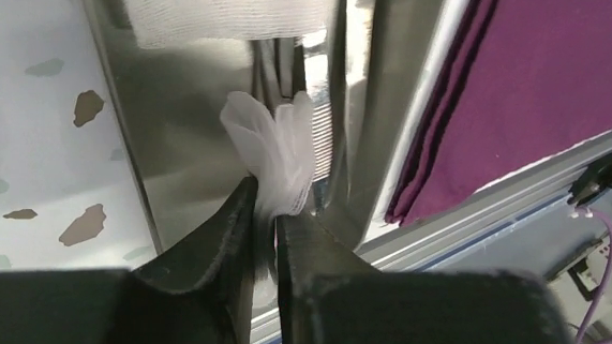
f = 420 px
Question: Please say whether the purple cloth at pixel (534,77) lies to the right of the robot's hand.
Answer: Yes.

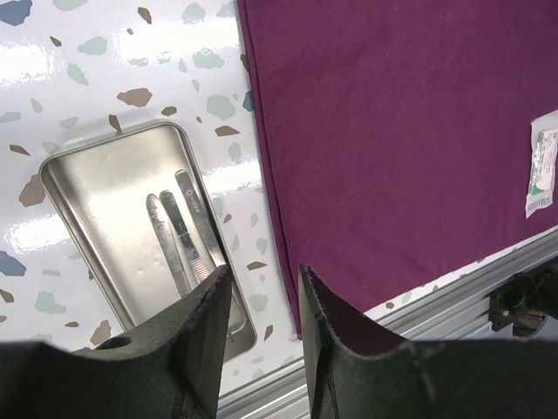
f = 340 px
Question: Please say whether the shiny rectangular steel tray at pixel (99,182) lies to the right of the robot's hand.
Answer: No.

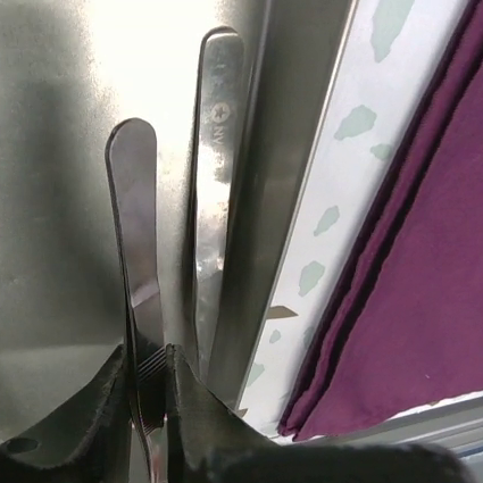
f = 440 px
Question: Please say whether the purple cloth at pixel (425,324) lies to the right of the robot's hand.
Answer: Yes.

